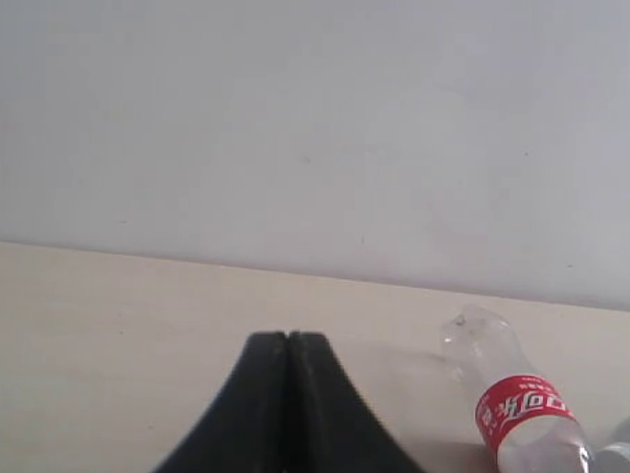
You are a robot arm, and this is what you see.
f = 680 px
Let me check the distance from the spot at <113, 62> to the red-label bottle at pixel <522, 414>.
44.7 cm

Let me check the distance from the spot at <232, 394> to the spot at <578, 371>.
61.6 cm

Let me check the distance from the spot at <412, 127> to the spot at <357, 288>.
17.4 cm

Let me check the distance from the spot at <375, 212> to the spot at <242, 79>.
19.6 cm

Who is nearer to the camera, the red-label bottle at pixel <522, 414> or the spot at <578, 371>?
the red-label bottle at pixel <522, 414>

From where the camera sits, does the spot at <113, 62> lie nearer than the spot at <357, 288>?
yes

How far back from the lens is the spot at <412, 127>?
68.0 cm

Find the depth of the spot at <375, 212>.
71.1 cm

